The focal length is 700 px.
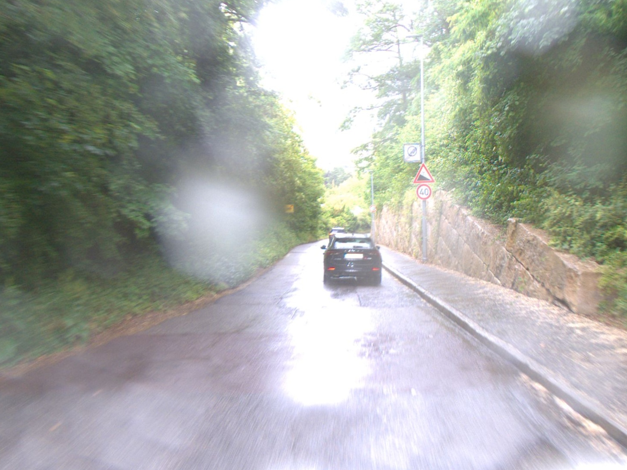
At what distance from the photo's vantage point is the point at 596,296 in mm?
10437

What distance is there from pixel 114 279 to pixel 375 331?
5.15 meters

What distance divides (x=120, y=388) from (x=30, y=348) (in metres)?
2.14

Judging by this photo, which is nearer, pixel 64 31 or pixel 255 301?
pixel 64 31

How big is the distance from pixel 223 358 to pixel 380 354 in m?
1.93

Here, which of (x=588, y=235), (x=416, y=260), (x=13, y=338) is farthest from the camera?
(x=416, y=260)

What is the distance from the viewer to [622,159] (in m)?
14.3

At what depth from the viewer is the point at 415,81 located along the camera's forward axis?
1990 inches

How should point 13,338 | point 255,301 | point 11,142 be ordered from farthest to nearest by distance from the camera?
1. point 255,301
2. point 11,142
3. point 13,338

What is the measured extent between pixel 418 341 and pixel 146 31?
5.34m

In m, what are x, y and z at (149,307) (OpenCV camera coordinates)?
(-3.06, 1.29, 13.08)

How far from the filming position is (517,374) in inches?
294

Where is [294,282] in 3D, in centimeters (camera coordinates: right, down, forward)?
(-58, 134, 2086)

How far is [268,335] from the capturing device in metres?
10.3

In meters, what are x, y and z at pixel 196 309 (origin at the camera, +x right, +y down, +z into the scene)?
(-2.39, 1.45, 14.28)

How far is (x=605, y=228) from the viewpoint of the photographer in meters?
11.4

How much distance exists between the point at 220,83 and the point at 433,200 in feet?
43.9

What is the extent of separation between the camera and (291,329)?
10.9 meters

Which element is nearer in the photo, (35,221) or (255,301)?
(35,221)

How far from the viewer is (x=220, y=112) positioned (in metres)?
17.4

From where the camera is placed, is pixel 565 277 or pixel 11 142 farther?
pixel 565 277

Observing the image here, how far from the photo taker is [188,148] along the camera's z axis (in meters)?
15.1

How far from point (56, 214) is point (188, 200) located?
938cm
